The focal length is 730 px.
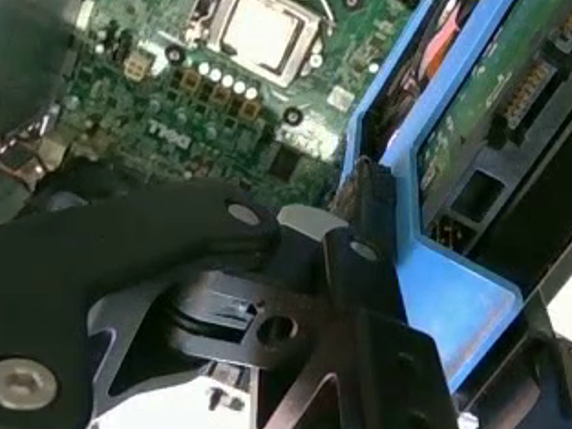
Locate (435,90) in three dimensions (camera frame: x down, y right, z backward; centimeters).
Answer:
(-2.7, 3.3, -16.0)

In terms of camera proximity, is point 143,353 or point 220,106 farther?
point 220,106

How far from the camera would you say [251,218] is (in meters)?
0.111

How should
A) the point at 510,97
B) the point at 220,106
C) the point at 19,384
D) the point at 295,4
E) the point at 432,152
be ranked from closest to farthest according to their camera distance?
the point at 19,384
the point at 510,97
the point at 432,152
the point at 295,4
the point at 220,106

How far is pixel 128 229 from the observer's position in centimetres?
9.7

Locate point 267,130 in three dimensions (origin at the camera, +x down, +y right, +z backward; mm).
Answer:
(-49, -9, -441)

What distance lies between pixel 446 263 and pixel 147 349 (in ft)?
0.172

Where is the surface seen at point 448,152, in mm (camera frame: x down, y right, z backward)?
(-12, 32, -140)

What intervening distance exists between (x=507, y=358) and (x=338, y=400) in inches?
2.11

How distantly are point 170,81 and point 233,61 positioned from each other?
0.132 ft

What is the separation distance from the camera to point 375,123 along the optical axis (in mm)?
214

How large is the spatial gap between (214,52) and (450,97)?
0.294m

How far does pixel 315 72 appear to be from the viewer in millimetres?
425

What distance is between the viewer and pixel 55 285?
83 millimetres

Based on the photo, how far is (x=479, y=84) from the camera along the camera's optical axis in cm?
13.9

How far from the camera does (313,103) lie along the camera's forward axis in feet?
1.420

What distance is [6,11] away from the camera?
1.126 ft

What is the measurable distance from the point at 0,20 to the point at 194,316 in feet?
0.906

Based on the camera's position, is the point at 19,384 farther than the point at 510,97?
No

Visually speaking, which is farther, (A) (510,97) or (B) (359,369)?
(A) (510,97)

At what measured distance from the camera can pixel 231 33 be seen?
41.8cm

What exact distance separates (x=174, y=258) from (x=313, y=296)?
23mm

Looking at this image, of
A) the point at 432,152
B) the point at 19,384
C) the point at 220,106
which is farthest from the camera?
the point at 220,106
